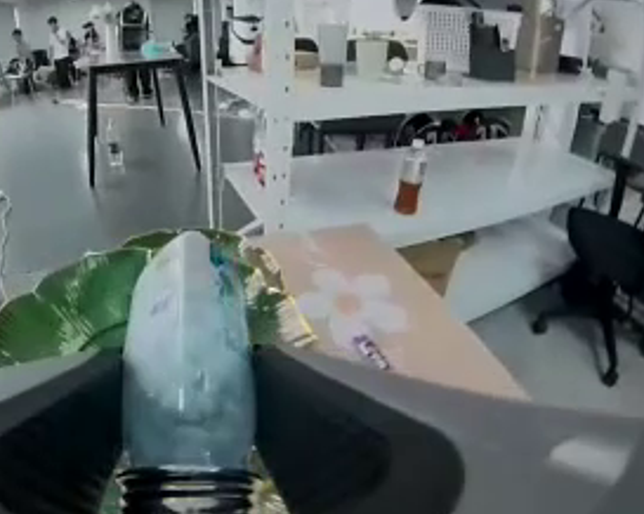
Operator: I need to know: is the spot at (5, 36) nearer the camera than the spot at (366, 220) is? Reply YES or NO.
Robot: NO
Operator: Do you think the spot at (432, 90) or the spot at (506, 350) is closer to the camera?
Robot: The spot at (432, 90)
Operator: Under 0.038 m from the camera, the spot at (142, 387)? Reply YES or NO.
Robot: NO
Operator: Camera distance of the spot at (194, 218) in metres?
Robot: 1.70 m
Operator: What is the depth value of the spot at (482, 244) in metres?
Robot: 1.91 m
